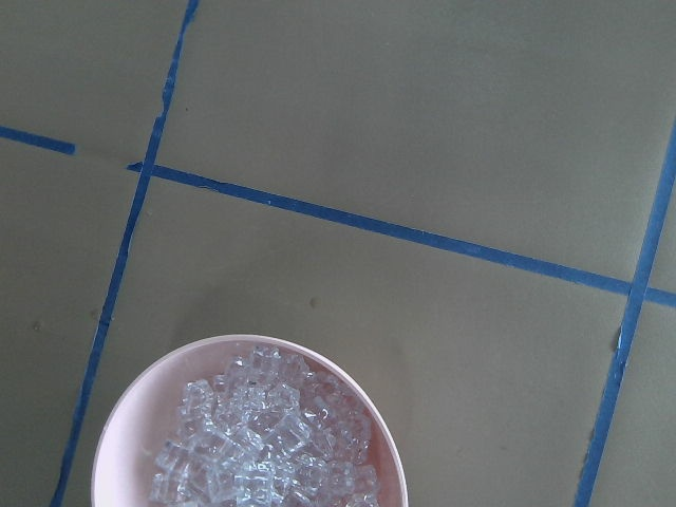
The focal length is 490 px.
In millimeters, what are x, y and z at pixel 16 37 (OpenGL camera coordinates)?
(-298, 198, -448)

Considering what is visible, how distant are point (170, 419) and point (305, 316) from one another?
0.417 feet

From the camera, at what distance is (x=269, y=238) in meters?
0.40

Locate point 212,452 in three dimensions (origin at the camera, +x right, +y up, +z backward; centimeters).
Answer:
(-9.2, -14.6, -35.6)

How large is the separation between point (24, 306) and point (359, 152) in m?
0.33

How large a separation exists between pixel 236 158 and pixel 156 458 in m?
0.24

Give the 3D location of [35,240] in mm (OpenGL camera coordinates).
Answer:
(-271, 10, -434)

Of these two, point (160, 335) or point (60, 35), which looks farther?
point (60, 35)

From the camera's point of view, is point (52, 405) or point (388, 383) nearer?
point (388, 383)

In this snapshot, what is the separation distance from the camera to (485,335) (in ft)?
1.23

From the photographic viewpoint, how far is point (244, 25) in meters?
0.42

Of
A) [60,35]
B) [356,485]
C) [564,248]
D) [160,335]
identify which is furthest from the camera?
[60,35]

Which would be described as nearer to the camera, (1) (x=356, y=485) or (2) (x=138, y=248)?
(1) (x=356, y=485)

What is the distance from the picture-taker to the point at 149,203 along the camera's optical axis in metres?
0.42

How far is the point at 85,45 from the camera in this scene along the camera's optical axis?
0.44 metres

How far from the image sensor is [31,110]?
442 mm

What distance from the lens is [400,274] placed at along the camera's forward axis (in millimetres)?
387

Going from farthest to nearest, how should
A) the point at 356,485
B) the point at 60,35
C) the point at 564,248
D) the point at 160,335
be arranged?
the point at 60,35 → the point at 160,335 → the point at 564,248 → the point at 356,485

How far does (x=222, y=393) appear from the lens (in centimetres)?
36.1

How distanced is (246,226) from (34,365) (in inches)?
8.96

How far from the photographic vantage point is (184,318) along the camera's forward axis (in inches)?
16.19

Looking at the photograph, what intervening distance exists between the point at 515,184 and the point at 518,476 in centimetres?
22.2

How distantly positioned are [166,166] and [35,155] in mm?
127
